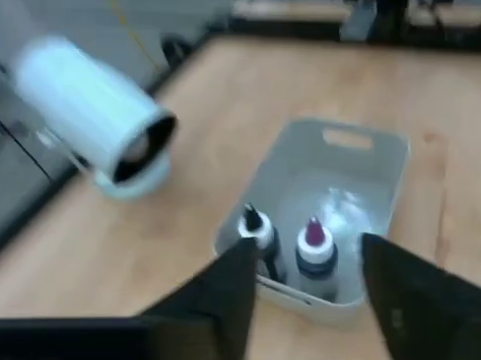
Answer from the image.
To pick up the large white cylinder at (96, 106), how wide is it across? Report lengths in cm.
10.2 cm

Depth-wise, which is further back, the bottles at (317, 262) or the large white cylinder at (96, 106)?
the large white cylinder

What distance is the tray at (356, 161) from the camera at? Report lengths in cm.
39.5 cm

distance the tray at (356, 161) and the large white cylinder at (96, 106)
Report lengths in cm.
29.5 cm

